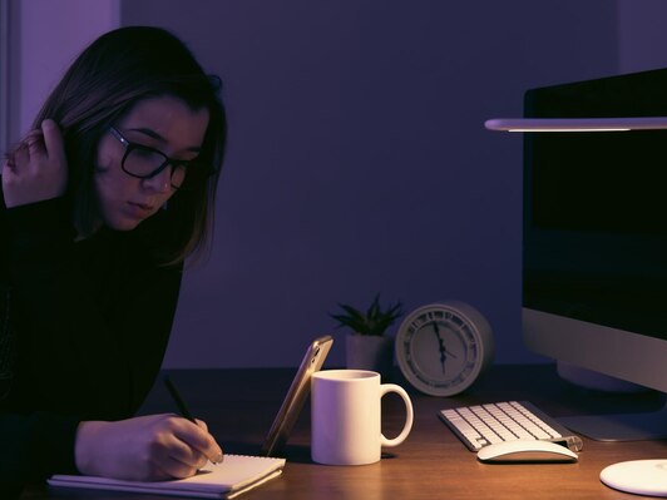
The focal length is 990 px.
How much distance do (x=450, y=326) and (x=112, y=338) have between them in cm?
64

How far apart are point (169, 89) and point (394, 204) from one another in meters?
0.88

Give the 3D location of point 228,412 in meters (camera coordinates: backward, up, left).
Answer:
(-1.68, -0.28, 0.18)

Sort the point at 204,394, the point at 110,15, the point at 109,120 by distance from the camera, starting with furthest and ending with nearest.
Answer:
the point at 110,15 → the point at 204,394 → the point at 109,120

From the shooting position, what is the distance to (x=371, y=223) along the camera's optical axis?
232 cm

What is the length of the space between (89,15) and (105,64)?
2.71ft

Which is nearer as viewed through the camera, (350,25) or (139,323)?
(139,323)

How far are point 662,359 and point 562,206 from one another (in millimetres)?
421

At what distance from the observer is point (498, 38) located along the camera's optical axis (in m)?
2.33

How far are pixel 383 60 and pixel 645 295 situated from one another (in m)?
1.03

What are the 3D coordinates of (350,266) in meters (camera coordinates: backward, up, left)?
(-2.32, -0.04, -0.04)

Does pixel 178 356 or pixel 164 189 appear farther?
pixel 178 356

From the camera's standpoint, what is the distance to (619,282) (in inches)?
61.2

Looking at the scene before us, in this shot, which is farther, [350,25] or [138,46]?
[350,25]

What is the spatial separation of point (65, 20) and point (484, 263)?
1.18 m

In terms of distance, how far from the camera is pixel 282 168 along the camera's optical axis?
7.53ft

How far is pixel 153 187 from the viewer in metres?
1.53

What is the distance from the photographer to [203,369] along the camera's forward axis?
225 centimetres

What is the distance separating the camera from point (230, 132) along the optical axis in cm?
227

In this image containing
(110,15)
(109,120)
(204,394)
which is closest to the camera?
(109,120)

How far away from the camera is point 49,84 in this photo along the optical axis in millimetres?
2440

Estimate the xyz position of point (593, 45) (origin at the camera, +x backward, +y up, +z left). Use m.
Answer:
(-2.35, 0.49, -0.62)

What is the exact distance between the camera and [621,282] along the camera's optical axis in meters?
1.55
